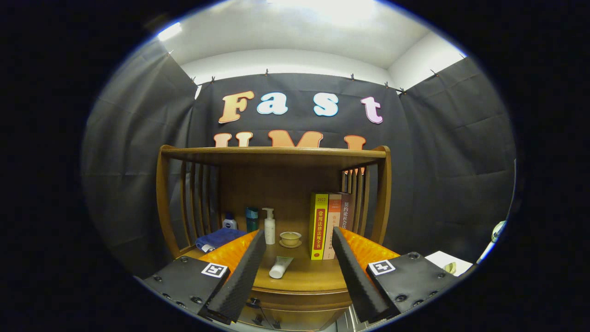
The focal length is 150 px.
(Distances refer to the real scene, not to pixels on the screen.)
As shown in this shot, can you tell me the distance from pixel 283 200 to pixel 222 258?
54.4 centimetres

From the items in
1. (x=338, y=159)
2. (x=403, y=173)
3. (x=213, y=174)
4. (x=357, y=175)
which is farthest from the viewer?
(x=403, y=173)

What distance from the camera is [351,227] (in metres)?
0.439

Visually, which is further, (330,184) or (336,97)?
(336,97)

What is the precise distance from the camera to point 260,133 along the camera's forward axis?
92.6 centimetres

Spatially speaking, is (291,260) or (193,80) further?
(193,80)

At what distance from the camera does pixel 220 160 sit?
41.7 centimetres

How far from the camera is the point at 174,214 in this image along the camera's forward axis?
78.2 centimetres

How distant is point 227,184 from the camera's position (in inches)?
24.79

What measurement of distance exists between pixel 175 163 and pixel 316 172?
1.048 m

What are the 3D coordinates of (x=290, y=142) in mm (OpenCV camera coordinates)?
(-55, -203, 893)

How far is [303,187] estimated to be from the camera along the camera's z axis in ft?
2.034

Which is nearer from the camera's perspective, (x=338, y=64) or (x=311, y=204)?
(x=311, y=204)

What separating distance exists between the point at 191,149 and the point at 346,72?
142.0 centimetres

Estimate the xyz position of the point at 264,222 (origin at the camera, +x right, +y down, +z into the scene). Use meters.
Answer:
(-0.151, 0.247, 0.609)

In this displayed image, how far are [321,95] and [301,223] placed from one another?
96.2 centimetres

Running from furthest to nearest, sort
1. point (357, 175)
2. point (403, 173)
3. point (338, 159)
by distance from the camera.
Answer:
1. point (403, 173)
2. point (357, 175)
3. point (338, 159)

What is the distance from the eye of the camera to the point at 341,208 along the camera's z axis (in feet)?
1.454

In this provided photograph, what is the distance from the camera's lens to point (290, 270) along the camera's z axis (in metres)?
0.373

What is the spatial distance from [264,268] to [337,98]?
1.170m

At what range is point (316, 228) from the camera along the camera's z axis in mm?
440

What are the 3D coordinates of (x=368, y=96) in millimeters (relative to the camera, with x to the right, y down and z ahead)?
(544, -680, 955)

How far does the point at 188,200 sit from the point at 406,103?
1636 millimetres
